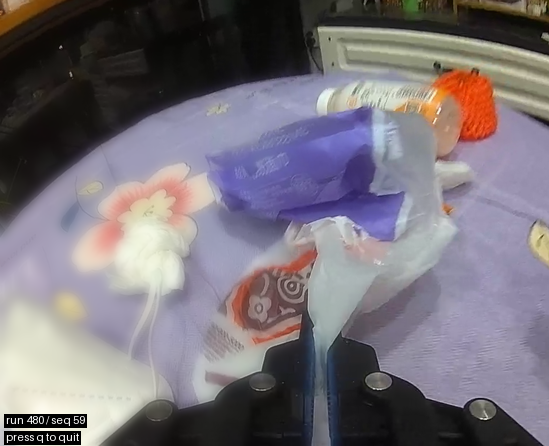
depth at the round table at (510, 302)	156 millimetres
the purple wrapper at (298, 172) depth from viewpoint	170 millimetres
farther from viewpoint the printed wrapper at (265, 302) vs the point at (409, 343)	the point at (409, 343)
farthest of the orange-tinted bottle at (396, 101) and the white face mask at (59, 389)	the orange-tinted bottle
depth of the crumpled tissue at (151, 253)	218 millimetres
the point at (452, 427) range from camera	60 millimetres
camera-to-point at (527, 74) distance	511 millimetres
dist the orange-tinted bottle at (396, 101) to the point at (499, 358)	200 millimetres
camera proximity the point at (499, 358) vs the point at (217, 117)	the point at (499, 358)
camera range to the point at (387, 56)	725 millimetres
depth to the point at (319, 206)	177 millimetres
